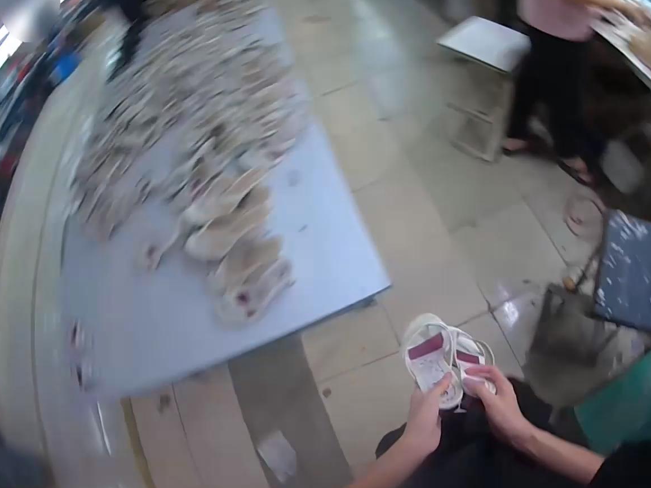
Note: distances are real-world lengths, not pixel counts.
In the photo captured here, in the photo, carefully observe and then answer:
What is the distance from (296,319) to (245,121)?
592 millimetres

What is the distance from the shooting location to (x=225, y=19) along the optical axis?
1.42 m

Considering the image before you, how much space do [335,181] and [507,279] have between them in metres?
0.89

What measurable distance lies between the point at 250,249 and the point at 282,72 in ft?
2.17

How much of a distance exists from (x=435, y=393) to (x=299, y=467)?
43.17 inches

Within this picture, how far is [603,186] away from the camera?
1.27 meters

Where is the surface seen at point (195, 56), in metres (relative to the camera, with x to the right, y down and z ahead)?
(-0.609, -0.757, 1.260)

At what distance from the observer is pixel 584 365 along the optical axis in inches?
38.71

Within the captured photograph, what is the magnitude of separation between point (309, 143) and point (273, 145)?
104 mm

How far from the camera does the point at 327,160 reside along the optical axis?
86.5 centimetres

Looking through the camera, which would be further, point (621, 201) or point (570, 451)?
point (621, 201)

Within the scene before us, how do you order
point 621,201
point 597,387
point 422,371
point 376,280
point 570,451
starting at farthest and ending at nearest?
point 621,201 > point 597,387 > point 376,280 > point 422,371 > point 570,451

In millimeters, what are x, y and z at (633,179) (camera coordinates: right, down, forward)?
(1465, -290, 1163)

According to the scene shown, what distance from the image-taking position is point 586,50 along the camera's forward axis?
3.484 ft

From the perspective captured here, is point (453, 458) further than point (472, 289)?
No

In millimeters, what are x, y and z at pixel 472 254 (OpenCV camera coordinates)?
(602, 48, 1347)

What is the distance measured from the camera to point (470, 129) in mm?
1523

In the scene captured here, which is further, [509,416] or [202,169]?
[202,169]

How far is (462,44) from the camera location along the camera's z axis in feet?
3.50

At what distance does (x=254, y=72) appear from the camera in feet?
3.70

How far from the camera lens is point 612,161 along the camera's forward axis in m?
1.22

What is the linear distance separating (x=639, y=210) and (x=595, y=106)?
1.891 feet

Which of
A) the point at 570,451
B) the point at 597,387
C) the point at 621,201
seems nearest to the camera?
the point at 570,451
